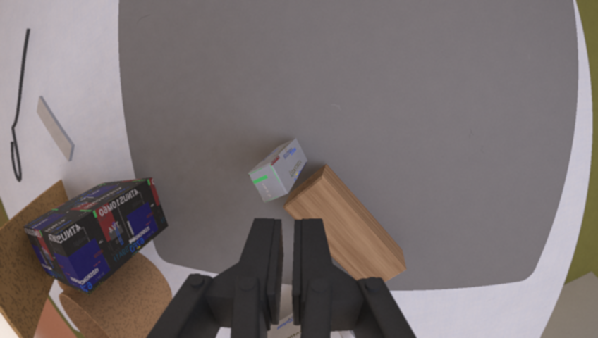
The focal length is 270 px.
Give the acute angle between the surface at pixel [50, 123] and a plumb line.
89°.
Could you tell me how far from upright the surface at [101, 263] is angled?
0°.
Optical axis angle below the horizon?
68°.
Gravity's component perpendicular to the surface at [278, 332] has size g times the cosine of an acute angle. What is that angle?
80°.
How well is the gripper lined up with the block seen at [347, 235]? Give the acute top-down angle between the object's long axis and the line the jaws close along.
47°.
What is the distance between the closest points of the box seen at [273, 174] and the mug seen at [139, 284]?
19.6 cm.
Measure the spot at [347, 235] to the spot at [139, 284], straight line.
21.5 cm.
